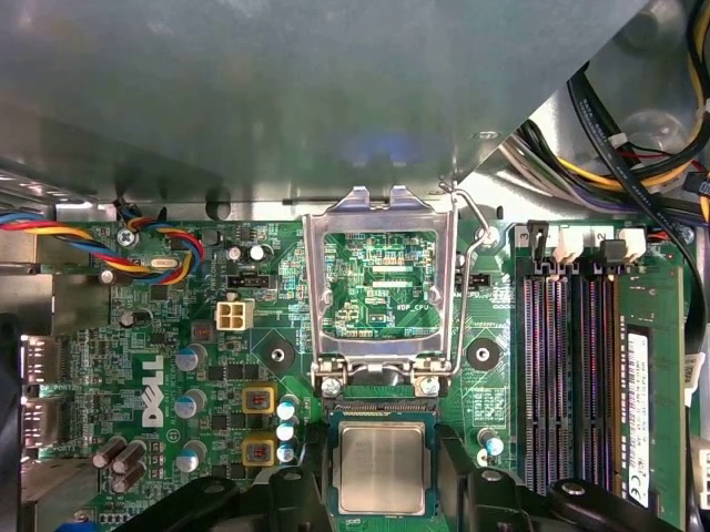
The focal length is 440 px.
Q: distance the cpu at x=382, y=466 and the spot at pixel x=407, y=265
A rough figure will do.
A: 72 mm
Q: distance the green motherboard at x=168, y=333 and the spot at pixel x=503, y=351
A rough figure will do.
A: 125 mm
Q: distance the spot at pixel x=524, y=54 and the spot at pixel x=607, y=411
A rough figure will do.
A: 140 mm
